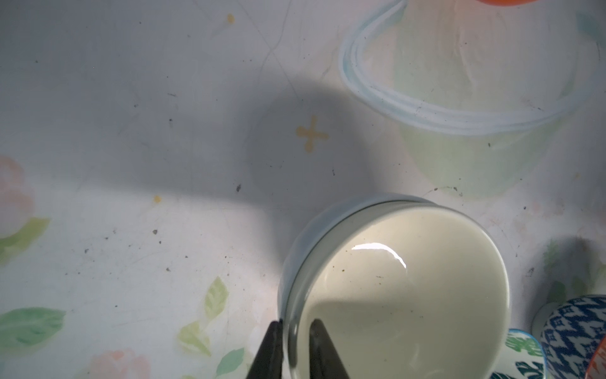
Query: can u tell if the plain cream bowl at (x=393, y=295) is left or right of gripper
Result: Right, no doubt.
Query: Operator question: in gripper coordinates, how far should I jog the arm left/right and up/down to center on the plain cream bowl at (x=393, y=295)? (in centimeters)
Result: The gripper should go 6.5 cm to the right and 3.0 cm down.
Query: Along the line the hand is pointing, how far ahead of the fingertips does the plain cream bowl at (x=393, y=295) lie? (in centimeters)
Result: 3.9 cm ahead.
